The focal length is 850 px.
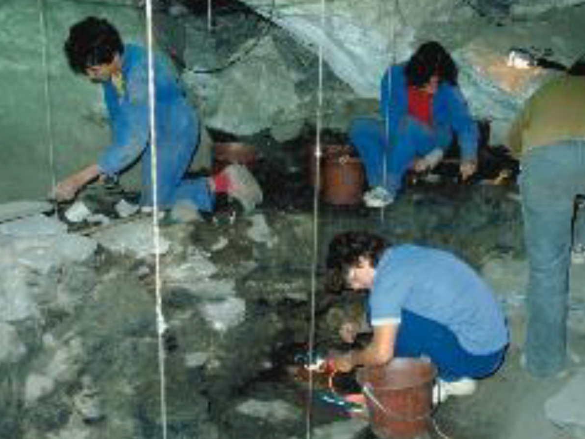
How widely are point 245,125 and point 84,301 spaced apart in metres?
4.29

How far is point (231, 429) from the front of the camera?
5055mm

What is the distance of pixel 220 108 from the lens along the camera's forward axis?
996 centimetres

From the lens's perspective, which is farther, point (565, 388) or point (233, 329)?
point (233, 329)

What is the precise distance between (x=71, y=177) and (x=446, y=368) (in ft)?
11.0

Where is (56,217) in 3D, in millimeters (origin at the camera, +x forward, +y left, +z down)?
(7137, 2003, -15)

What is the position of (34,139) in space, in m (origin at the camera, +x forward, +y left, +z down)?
(8.38, 2.58, -0.80)

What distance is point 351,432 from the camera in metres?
5.02

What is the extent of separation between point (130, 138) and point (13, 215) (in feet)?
3.89

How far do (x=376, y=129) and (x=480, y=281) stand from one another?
145 inches

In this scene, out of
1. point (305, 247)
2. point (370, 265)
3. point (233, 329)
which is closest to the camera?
point (370, 265)

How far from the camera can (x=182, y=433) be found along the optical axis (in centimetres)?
497

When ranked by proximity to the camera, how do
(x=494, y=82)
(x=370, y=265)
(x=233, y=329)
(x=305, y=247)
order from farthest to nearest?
(x=494, y=82)
(x=305, y=247)
(x=233, y=329)
(x=370, y=265)

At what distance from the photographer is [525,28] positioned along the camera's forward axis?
9.64 meters

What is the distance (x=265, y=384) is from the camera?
5.52 meters

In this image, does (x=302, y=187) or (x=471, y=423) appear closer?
(x=471, y=423)

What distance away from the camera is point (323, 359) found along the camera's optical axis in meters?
5.51

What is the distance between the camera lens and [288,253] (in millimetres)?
7244

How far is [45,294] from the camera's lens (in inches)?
234

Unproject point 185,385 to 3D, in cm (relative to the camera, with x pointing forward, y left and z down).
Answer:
(544, 69, 107)

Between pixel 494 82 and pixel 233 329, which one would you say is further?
pixel 494 82

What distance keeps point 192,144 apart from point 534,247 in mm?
3656

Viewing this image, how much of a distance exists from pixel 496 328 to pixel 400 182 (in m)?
3.53
